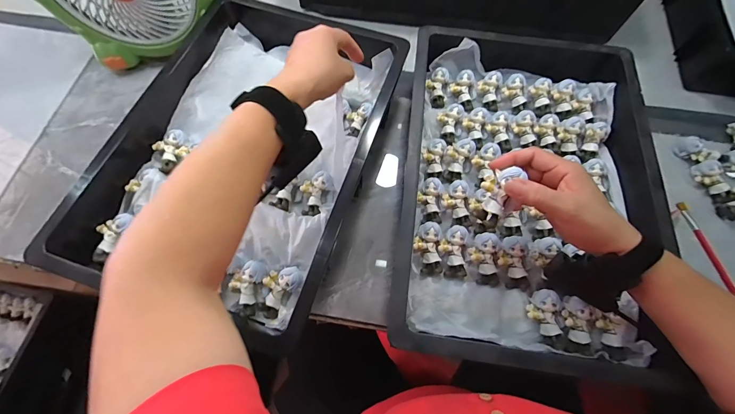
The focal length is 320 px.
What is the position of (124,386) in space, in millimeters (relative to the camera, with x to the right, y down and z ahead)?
(-132, 97, 171)

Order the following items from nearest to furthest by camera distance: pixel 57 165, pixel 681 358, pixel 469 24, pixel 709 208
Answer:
pixel 681 358, pixel 709 208, pixel 57 165, pixel 469 24

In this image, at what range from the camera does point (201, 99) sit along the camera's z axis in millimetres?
470

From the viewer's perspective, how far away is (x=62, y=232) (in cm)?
38.5

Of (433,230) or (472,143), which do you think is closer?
(433,230)

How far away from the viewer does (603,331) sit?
0.357 m

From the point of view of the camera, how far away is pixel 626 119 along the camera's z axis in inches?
16.52

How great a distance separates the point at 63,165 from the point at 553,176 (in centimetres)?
67.2

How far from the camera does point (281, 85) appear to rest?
27.0cm

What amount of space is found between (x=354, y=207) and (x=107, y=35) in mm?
466

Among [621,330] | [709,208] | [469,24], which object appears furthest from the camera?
[469,24]

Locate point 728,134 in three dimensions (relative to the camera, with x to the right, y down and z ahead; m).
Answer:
(0.523, -0.104, 0.456)

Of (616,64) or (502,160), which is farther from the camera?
(616,64)

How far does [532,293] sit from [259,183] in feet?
1.120

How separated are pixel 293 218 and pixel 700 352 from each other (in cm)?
41.5

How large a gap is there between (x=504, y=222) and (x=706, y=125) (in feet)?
1.162

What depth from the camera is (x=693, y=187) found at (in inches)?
17.36

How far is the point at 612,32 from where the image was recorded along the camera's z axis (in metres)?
0.531

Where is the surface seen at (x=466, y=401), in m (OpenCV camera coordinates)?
(0.090, 0.178, 0.288)

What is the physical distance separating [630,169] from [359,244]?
36.2cm

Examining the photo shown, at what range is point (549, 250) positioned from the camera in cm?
38.1

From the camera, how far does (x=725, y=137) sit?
45.9 cm

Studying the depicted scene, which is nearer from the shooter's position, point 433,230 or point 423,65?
point 433,230
